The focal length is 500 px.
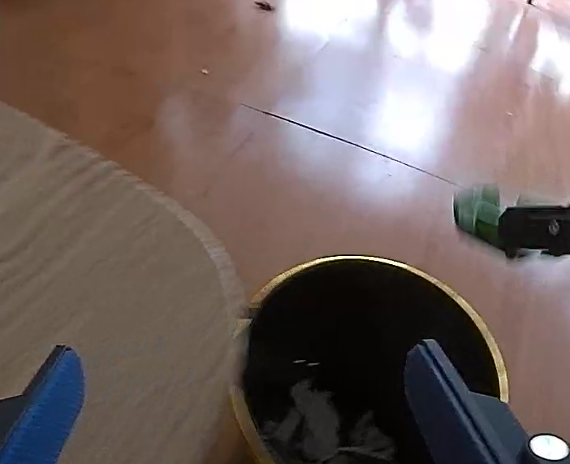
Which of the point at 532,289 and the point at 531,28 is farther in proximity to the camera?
the point at 531,28

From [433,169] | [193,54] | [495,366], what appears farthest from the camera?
[193,54]

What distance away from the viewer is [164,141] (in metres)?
0.939

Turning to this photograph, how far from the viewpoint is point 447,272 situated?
0.822 m

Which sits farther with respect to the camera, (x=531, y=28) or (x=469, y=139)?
(x=531, y=28)

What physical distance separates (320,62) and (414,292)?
0.905 m

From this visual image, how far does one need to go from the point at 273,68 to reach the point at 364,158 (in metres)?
0.365

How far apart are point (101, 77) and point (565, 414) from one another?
1.155 m

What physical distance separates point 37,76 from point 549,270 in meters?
1.195

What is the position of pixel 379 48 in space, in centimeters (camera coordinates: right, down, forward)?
(27.9, -52.3, 135.0)

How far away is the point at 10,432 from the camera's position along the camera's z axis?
7.0 centimetres

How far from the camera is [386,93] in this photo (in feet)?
3.872

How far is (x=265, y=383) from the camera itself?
0.569 meters

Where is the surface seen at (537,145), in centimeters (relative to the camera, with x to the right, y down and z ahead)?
(65.5, -21.7, 115.5)

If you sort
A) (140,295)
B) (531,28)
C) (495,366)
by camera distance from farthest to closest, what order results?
1. (531,28)
2. (495,366)
3. (140,295)

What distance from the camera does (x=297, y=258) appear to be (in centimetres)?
79.6

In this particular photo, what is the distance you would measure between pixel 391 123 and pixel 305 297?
71.6 centimetres

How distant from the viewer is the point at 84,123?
37.22 inches

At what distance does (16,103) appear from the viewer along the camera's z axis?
3.175 ft

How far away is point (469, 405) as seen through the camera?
0.084 meters

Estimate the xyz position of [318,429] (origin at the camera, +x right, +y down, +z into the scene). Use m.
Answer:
(0.044, 0.239, 0.574)

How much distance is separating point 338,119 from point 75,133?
557mm

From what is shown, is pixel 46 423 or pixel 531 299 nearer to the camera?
pixel 46 423
